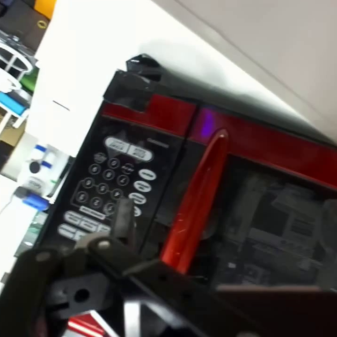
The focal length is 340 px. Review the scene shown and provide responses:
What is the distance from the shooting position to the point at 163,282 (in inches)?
3.51

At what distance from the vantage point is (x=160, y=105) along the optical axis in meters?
0.36

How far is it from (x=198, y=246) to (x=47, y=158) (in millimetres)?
2847

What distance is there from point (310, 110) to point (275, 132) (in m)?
0.04

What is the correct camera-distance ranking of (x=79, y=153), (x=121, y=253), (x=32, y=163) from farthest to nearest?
(x=32, y=163) → (x=79, y=153) → (x=121, y=253)

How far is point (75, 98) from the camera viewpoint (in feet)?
1.99

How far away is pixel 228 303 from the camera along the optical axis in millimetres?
86

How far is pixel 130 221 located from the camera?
133 mm

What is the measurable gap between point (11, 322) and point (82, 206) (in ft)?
0.86

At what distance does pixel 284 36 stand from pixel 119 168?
0.19m

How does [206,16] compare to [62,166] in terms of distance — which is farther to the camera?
[62,166]

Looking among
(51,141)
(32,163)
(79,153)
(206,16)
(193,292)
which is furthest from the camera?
(32,163)

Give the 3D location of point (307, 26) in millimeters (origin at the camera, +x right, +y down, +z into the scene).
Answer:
(109, -112, 272)

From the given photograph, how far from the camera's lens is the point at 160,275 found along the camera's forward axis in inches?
3.63

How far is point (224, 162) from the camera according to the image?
1.039 feet

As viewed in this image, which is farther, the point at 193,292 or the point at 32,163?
the point at 32,163

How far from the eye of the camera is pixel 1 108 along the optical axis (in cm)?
302.3

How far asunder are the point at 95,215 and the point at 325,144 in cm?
23.9

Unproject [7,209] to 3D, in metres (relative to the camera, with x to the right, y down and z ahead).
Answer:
(-1.605, 0.409, 3.422)

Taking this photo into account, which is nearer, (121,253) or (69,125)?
(121,253)

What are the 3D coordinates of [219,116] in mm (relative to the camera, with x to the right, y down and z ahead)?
(53, -53, 355)

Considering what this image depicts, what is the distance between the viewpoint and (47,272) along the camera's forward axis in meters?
0.10

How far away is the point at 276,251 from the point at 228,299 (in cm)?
25.5
